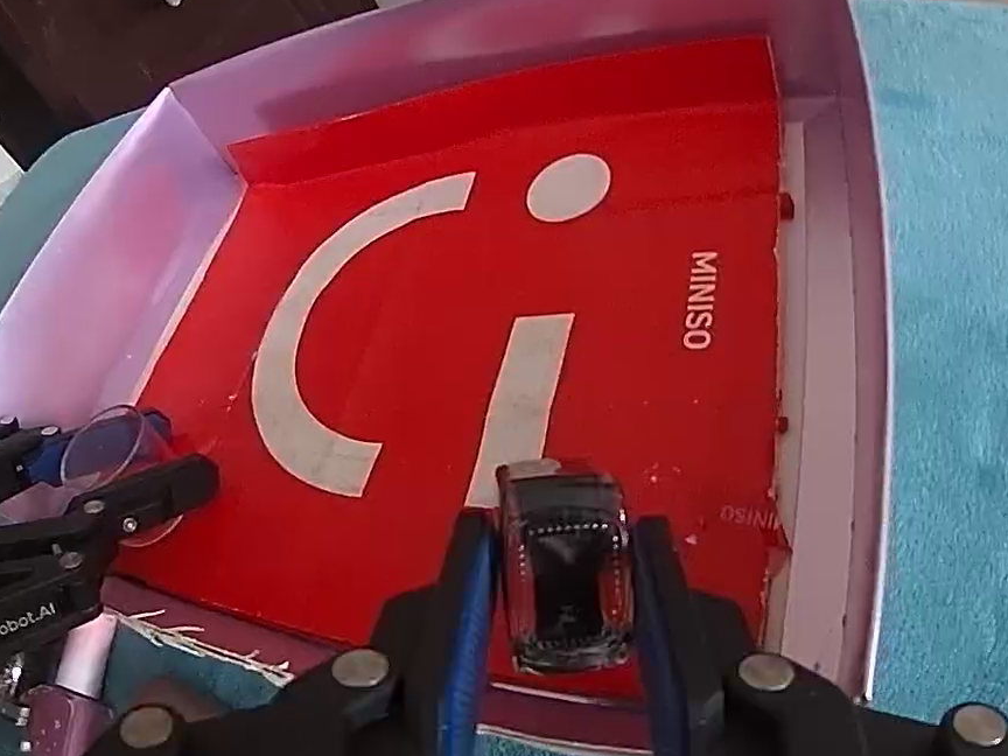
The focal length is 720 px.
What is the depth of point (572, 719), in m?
0.126
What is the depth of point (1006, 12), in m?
0.243
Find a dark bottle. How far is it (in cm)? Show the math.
Location: (564, 568)
Endpoints: (560, 463), (573, 673)
Apparent size = √((573 − 560)² + (673 − 463)²) = 210 px
True size ≈ 3.8 cm
Distance from the camera = focal length × true size ÷ apparent size = 720 × 3.8 ÷ 210 = 13.0 cm
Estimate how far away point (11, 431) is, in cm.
21.7
